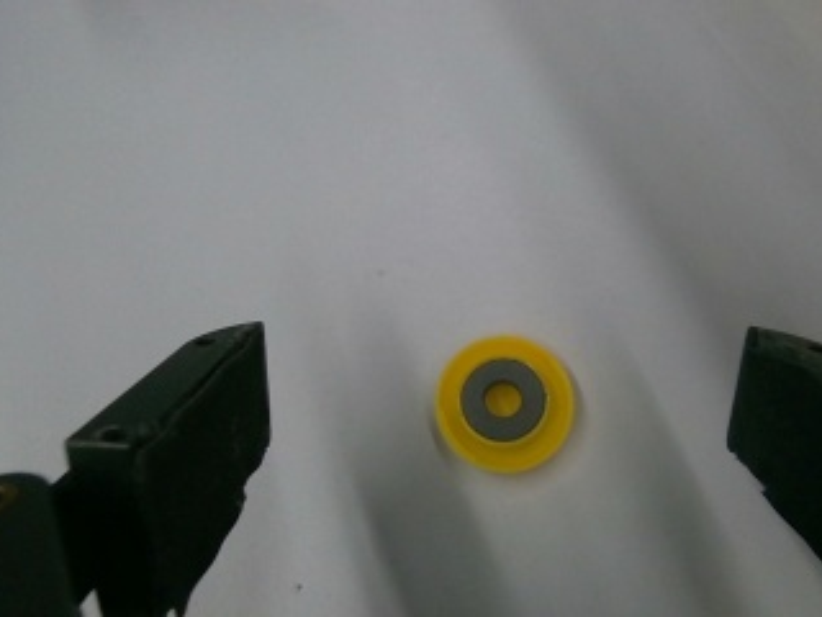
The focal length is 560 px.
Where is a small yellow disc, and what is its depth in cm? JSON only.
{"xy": [507, 456], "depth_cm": 11.7}
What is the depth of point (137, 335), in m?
0.144
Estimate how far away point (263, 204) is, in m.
0.155
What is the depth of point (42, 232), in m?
0.160
